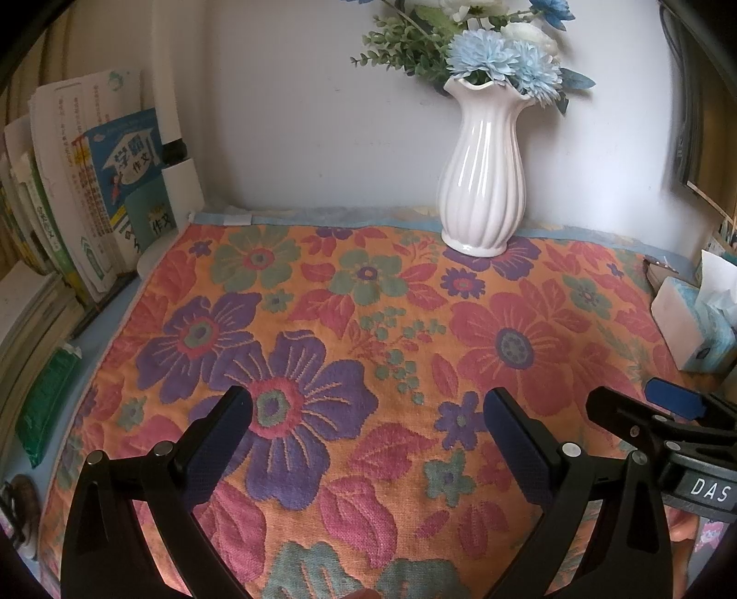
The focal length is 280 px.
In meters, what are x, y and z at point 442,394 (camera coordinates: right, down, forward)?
(0.045, 0.051, 0.157)

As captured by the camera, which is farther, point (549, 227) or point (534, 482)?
point (549, 227)

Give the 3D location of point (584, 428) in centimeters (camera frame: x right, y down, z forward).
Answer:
(13.7, 7.6, 12.6)

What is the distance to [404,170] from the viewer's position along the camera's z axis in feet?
1.095

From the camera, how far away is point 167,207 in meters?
0.340

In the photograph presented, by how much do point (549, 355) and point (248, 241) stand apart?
302 millimetres

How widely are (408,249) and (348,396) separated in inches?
6.61

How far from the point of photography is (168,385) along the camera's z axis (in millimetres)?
158

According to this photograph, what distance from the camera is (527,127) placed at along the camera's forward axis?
270 millimetres

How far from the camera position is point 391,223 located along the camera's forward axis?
0.314 m

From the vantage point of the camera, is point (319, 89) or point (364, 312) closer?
point (364, 312)

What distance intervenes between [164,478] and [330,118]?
37.0cm

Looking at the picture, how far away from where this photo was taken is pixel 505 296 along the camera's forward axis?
21.9 cm

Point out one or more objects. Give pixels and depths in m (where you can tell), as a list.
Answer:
- blue tissue pack [695,323]
- white ribbed vase [481,184]: 0.216 m

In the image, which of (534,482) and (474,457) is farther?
(474,457)

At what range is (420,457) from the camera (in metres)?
0.129

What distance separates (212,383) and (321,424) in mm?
80

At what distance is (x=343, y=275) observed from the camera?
0.243 meters
